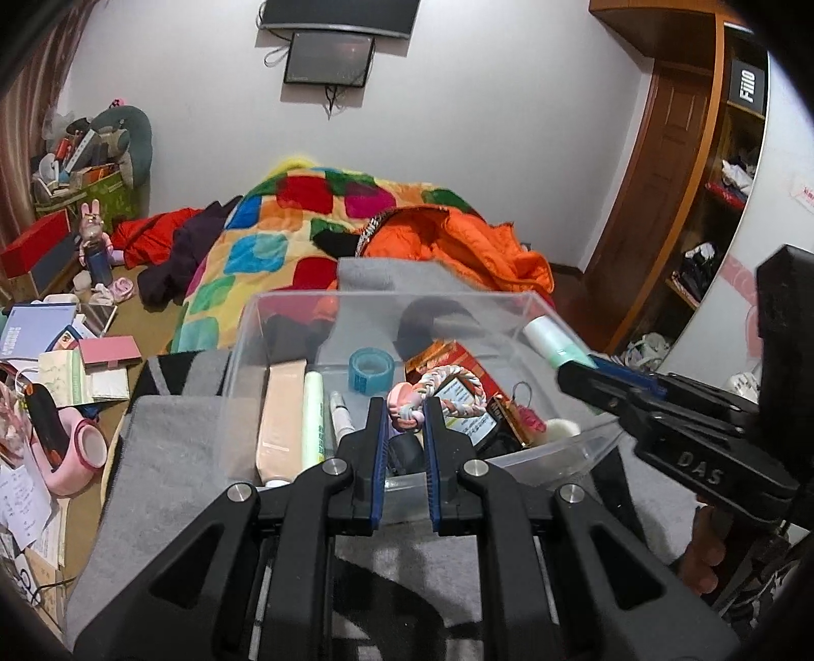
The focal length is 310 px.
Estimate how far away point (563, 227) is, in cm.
205.2
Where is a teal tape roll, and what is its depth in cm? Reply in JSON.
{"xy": [371, 368], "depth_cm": 26.2}
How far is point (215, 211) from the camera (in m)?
0.823
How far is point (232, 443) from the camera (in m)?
0.128
